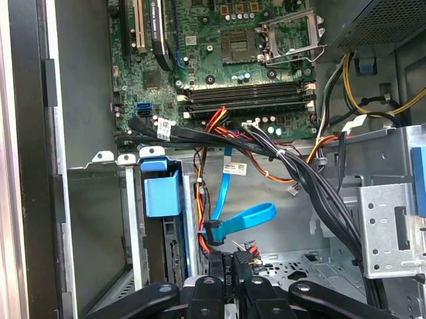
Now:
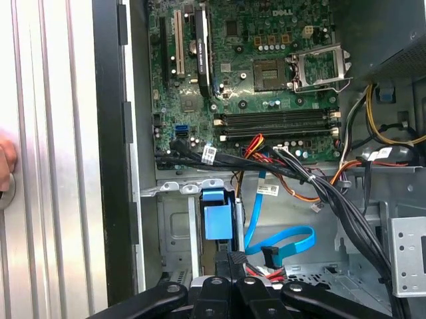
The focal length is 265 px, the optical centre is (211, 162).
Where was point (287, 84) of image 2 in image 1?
[258, 56]
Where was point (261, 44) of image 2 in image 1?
[229, 14]
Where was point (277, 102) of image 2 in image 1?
[247, 76]
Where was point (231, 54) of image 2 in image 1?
[197, 25]
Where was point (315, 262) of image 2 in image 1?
[294, 250]
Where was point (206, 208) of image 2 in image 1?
[146, 180]
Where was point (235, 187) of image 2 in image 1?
[198, 166]
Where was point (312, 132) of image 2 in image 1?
[284, 105]
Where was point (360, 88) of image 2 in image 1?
[337, 58]
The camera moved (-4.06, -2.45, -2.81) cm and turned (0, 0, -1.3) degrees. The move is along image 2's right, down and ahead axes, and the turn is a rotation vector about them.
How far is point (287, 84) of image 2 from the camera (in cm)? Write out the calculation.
Match in image 1: (258, 56)
Lens distortion: small
Without the rotation = (258, 56) rotated by (0, 0, 1.3) degrees = (260, 57)
Disparity in x = 260 − 287 = -27 px
Pixels from centre = 260 − 211 = 49 px
Depth = (focal length × move right − pixels from centre × move ahead) ÷ disparity = (265 × (-4.06) − 49 × (-2.81)) ÷ (-27) = (-1075.9 − (-137.69)) ÷ (-27) = -938.21 ÷ (-27) = 34.7 cm
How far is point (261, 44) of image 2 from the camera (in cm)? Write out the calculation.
Match in image 1: (229, 14)
Lens distortion: small
Without the rotation = (229, 14) rotated by (0, 0, 1.3) degrees = (232, 14)
Disparity in y = 14 − 44 = -30 px
Pixels from centre = 14 − 162 = -148 px
Depth = (focal length × move down − pixels from centre × move ahead) ÷ disparity = (265 × (-2.45) − (-148) × (-2.81)) ÷ (-30) = (-649.25 − 415.88) ÷ (-30) = -1065.13 ÷ (-30) = 35.5 cm
